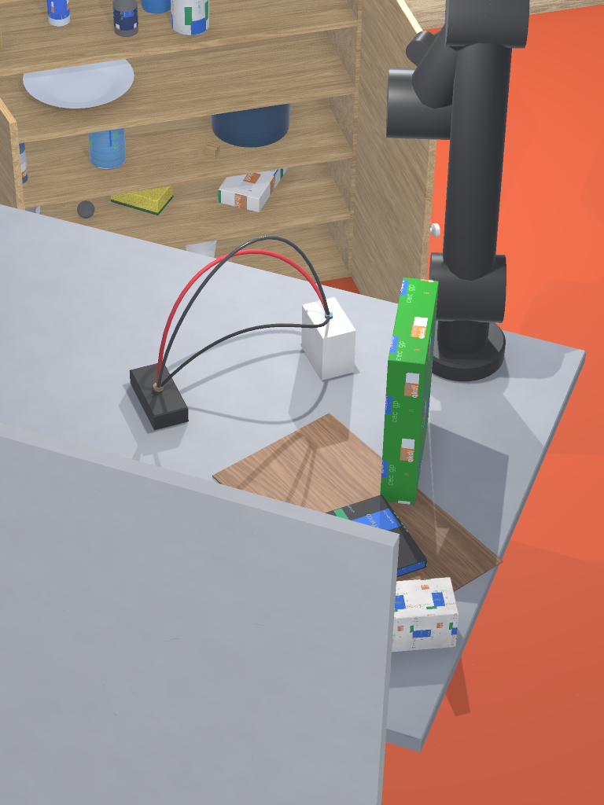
- 3D distance between the spot at pixel (x=489, y=152) and the box at pixel (x=408, y=390): 0.4 m
- distance from camera to the spot at pixel (x=403, y=628): 2.9 m
- camera depth of the box at pixel (x=408, y=390): 2.9 m
